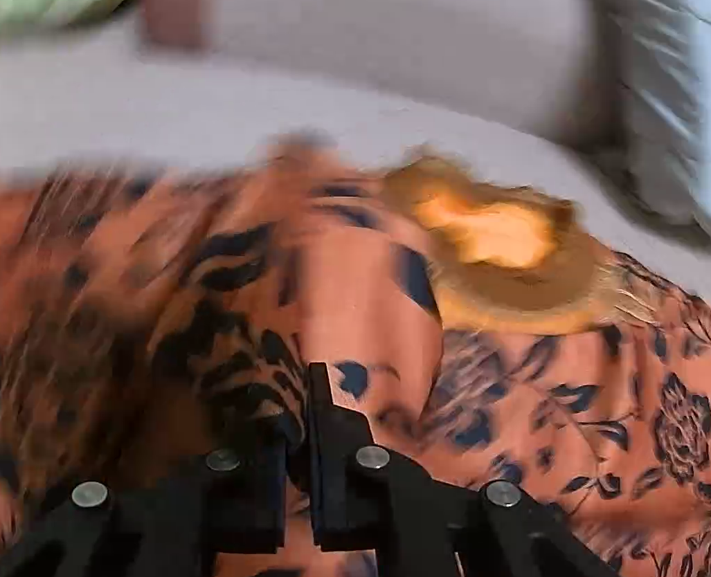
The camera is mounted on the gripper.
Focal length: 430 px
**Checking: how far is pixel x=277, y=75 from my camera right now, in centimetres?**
33.8

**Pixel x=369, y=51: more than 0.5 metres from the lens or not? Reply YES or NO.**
NO

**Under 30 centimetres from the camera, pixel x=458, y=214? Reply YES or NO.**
YES

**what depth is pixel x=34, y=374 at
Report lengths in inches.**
4.5

